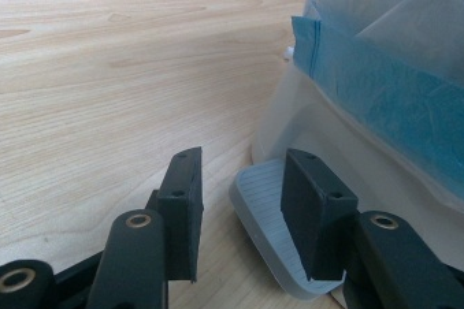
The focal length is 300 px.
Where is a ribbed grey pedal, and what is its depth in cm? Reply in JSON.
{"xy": [258, 185], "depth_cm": 14.5}
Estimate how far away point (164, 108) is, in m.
0.204
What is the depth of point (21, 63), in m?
0.191
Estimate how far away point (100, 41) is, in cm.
22.8
